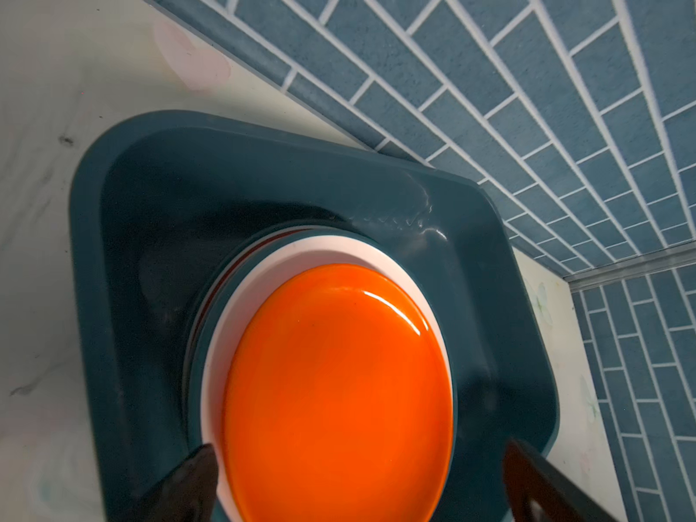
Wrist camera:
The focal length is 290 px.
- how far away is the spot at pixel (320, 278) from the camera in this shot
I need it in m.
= 0.172
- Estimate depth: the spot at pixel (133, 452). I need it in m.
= 0.090
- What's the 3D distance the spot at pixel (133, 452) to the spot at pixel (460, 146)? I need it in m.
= 0.397
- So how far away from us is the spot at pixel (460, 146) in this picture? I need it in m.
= 0.371
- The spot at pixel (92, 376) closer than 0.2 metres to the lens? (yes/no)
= Yes.
